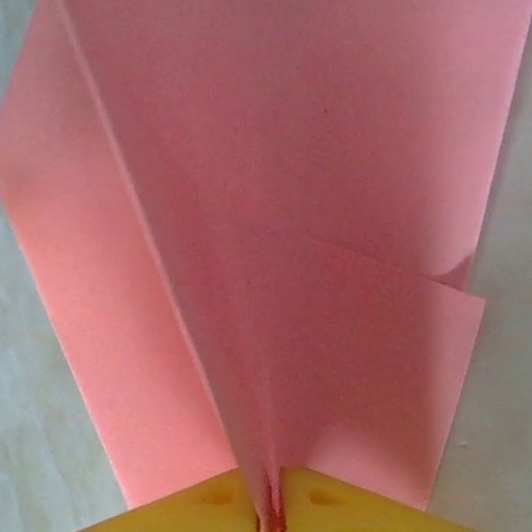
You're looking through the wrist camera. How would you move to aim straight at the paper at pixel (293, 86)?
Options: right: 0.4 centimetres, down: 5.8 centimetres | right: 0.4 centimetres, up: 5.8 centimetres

right: 0.4 centimetres, up: 5.8 centimetres

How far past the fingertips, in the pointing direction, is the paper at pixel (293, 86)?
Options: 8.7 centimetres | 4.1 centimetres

4.1 centimetres

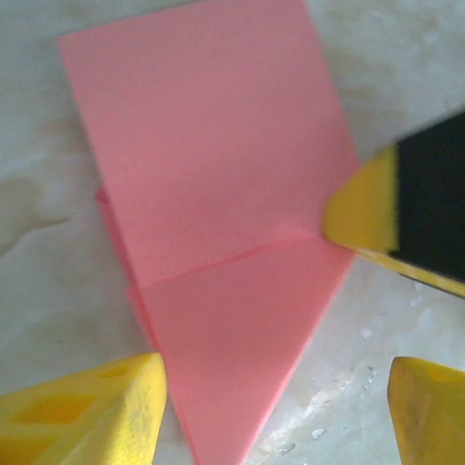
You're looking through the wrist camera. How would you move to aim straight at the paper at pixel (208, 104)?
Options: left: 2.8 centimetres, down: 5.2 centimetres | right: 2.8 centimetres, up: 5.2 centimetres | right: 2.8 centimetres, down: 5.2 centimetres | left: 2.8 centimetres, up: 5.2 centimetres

left: 2.8 centimetres, up: 5.2 centimetres

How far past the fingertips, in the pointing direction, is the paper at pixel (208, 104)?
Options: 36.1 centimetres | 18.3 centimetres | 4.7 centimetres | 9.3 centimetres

9.3 centimetres

